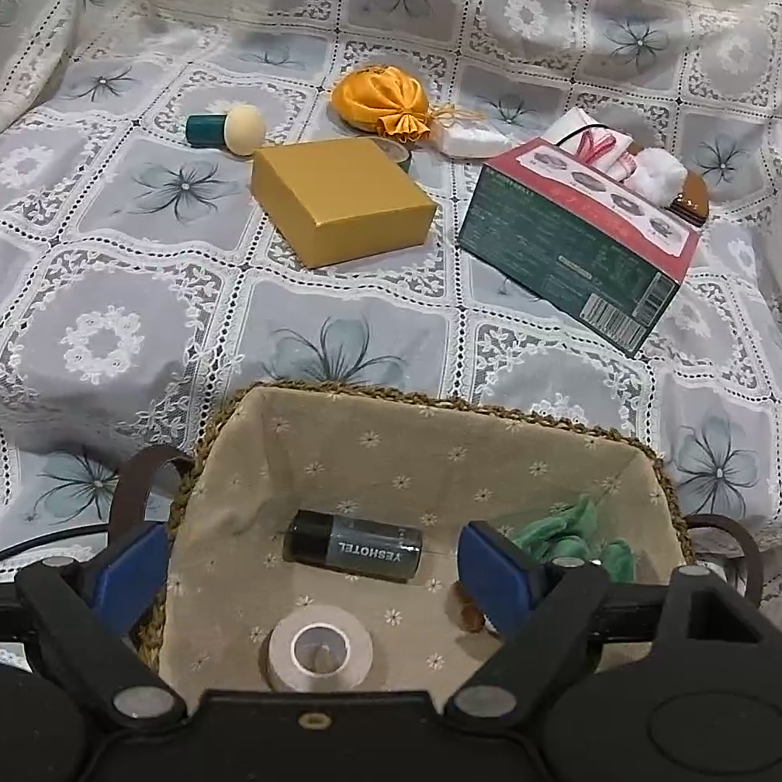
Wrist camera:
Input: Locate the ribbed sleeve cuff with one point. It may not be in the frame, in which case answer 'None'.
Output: None
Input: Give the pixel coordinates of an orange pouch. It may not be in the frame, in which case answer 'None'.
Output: (378,105)
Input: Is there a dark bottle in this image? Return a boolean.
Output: True
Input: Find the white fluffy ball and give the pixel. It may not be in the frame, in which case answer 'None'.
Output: (657,174)
